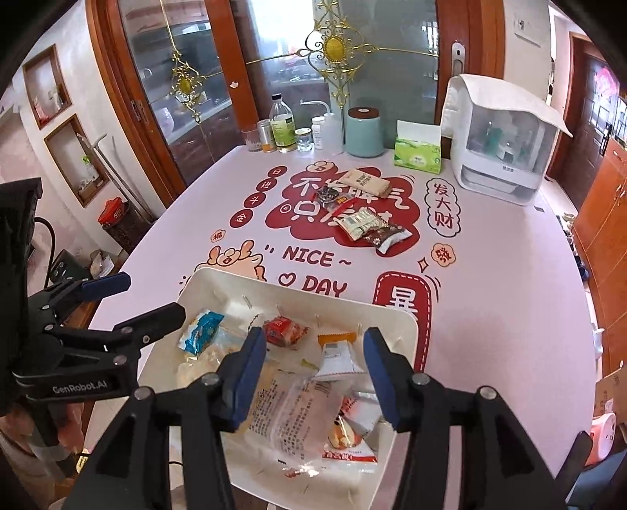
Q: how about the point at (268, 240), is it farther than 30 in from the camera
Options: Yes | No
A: No
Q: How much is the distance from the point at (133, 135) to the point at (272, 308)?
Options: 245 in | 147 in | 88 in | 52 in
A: 52 in
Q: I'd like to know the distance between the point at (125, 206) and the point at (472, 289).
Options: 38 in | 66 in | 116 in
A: 66 in
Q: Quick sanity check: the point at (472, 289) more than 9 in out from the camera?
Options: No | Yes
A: Yes
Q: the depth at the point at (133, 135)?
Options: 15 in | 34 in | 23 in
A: 34 in
